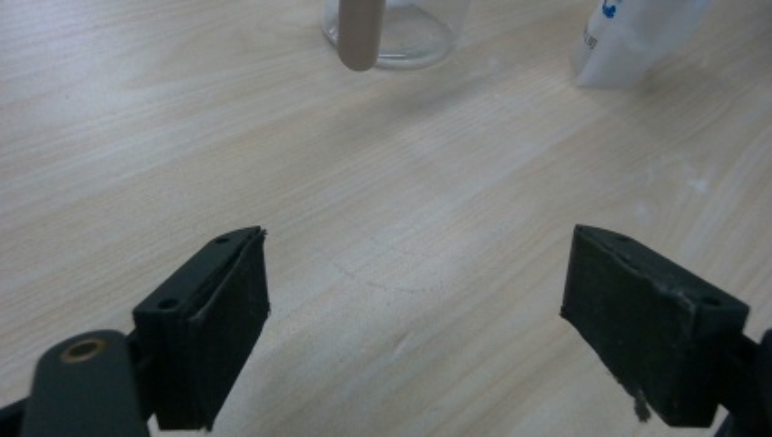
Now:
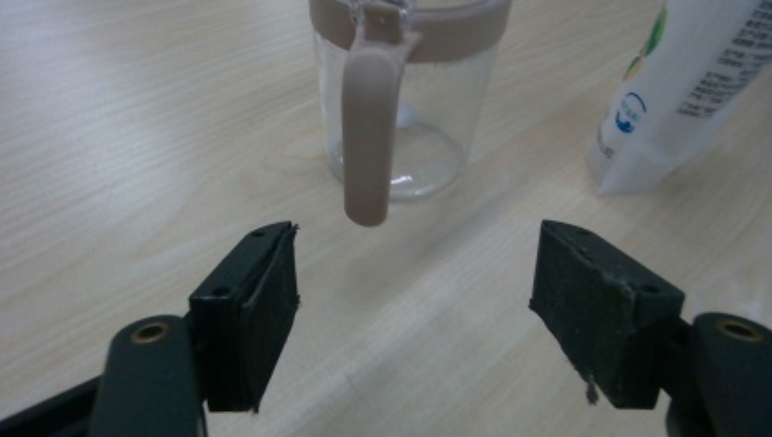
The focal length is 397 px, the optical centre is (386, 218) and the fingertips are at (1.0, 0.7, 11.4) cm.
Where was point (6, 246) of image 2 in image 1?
out of view
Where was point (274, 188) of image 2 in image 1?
[268, 46]
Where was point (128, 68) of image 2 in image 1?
out of view
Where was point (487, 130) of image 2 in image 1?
[478, 23]
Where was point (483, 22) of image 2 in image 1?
out of view
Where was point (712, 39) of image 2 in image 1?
out of view
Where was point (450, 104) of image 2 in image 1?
out of view
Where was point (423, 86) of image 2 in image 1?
out of view
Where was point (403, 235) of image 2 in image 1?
[389, 95]
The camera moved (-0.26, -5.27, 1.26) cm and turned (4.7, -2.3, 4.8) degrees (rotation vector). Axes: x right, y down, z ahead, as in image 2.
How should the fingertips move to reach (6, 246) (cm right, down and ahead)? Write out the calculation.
Match in image 1: out of view, so can't triangulate
Depth ~ 17.5 cm
Right of the camera ~ -16.9 cm
Down from the camera ~ 1.2 cm
Offset = (right, down, depth) - fingertips = (-16.9, 1.2, 17.5) - (1.0, 0.7, 11.4) = (-17.9, 0.5, 6.1) cm
Between the fingers? no
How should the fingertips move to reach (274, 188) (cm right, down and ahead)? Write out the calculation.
Match in image 1: (268, 46)
Lens distortion: small
Without the rotation = (268, 46) rotated by (-4.7, 2.3, -4.8) degrees = (276, 94)
Shift in y = 94 - 188 = -94 px
Pixels from centre = 94 - 218 = -124 px
Depth = (focal length * move down - pixels from centre * move ahead) / shift = (397 * (-5.27) - (-124) * 1.26) / (-94) = (-2092.19 - (-156.24)) / (-94) = -1935.95 / (-94) = 20.6 cm
Right of the camera = (x - centre x) * depth / focal length = (274 - 386) * 20.6 / 397 = -5.8 cm
Down from the camera = (y - centre y) * depth / focal length = (188 - 218) * 20.6 / 397 = -1.6 cm
Offset = (right, down, depth) - fingertips = (-5.8, -1.6, 20.6) - (1.0, 0.7, 11.4) = (-6.8, -2.3, 9.2) cm
Between the fingers? no
